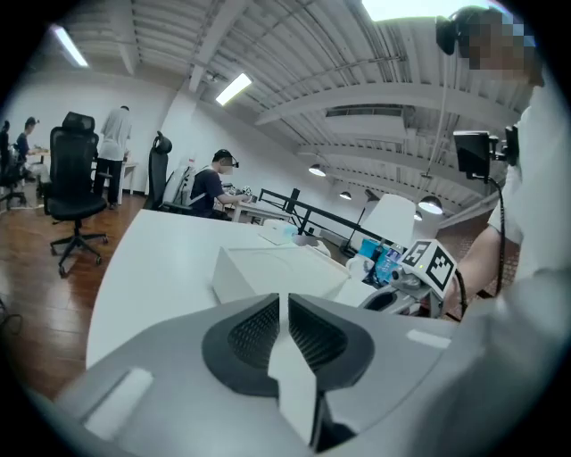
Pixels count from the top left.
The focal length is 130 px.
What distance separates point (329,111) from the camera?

Point (329,111) sits 88.7in from the camera.

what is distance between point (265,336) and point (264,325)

Going straight from point (265,336) to point (264,325) covers 0.5in.

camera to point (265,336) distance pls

Point (265,336) sits 3.3in from the camera.

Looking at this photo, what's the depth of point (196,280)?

Point (196,280) is at a depth of 9.0in.

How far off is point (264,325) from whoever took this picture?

Measured from the camera, point (264,325) is 3.2in away.

